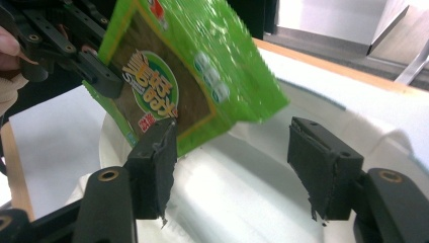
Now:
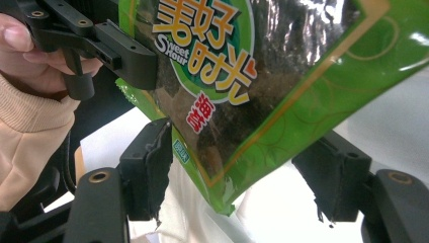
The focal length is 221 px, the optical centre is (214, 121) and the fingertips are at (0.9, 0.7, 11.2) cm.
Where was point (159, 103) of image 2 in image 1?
[120, 108]
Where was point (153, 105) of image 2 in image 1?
[115, 108]
